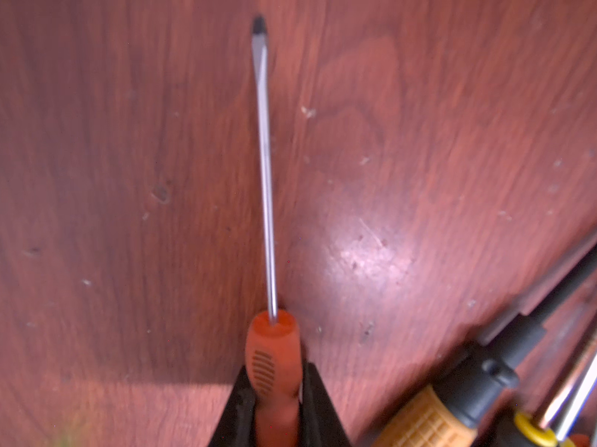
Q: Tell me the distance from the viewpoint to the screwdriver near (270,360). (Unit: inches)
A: around 2.8 in
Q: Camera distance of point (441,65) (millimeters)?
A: around 65 mm
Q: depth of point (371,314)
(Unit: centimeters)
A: around 8.9 cm
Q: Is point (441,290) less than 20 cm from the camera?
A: yes
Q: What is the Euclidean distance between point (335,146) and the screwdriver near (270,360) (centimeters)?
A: around 5.8 cm
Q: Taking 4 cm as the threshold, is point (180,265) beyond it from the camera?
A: yes
